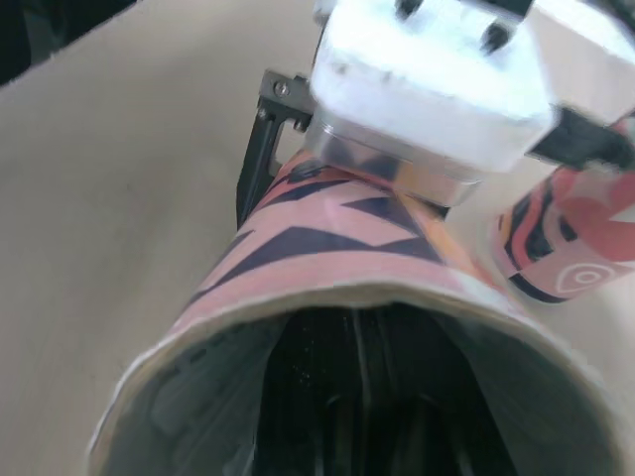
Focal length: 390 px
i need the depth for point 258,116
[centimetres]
Somewhere near 14.2 cm.
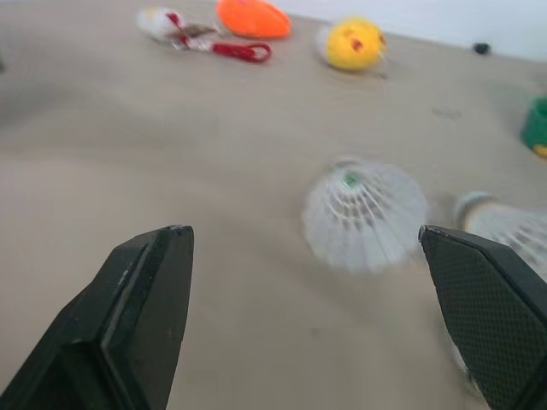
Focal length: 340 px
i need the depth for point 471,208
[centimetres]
Somewhere near 19.9 cm.
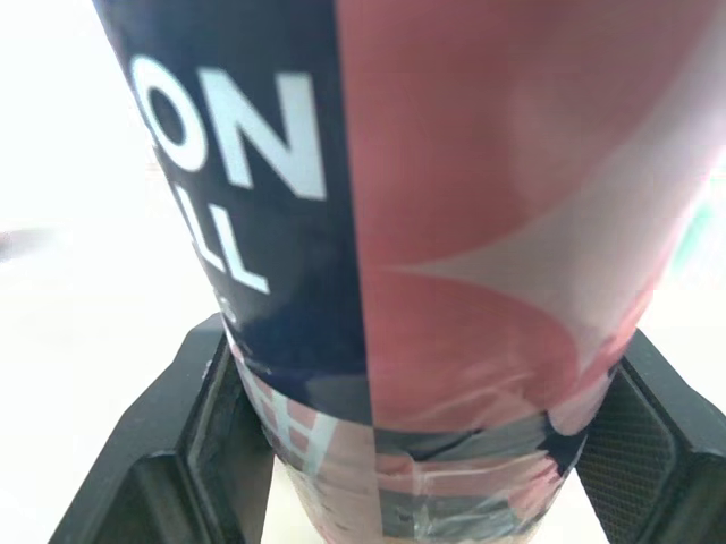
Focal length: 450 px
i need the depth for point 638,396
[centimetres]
Somewhere near 6.3 cm.
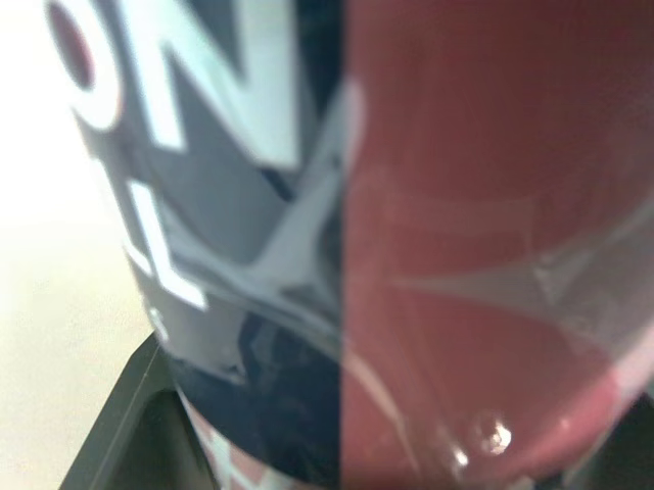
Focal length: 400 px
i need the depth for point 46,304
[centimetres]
Somewhere near 13.0 cm.
